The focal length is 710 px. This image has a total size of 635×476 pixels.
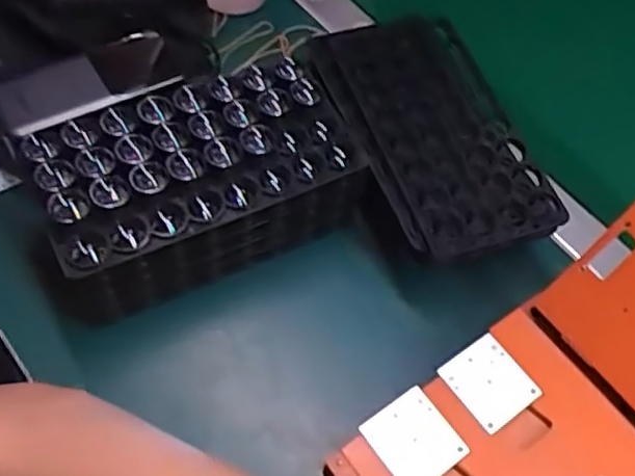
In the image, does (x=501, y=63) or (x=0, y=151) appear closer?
(x=0, y=151)

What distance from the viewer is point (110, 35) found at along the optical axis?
51.9 centimetres

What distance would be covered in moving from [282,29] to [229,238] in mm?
248

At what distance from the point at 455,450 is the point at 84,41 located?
0.37 m

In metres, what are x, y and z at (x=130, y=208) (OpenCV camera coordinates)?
(-0.107, -0.017, 0.411)

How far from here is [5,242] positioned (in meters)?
0.47

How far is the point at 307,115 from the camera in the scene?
462 millimetres

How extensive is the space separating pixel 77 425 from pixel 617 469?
293 millimetres

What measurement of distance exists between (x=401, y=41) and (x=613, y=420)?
0.942 feet

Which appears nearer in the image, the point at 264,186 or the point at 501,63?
the point at 264,186

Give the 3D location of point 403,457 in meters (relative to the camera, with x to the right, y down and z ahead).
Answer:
(0.048, 0.122, 0.394)

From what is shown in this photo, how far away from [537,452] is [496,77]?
90.9cm

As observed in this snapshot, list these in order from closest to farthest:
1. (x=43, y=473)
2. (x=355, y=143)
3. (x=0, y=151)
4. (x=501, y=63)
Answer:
(x=43, y=473), (x=355, y=143), (x=0, y=151), (x=501, y=63)

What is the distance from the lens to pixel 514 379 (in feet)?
1.40

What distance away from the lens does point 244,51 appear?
58.3 centimetres

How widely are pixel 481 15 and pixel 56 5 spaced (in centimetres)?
77.3

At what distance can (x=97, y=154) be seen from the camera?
416 millimetres

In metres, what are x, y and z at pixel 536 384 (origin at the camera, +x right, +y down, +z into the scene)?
(0.131, 0.087, 0.424)

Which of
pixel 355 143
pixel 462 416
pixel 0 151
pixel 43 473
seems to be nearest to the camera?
pixel 43 473

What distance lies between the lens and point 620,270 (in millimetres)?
410

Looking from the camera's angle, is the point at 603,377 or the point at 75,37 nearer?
the point at 603,377

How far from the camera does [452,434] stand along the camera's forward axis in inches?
15.93

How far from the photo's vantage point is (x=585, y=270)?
419 mm
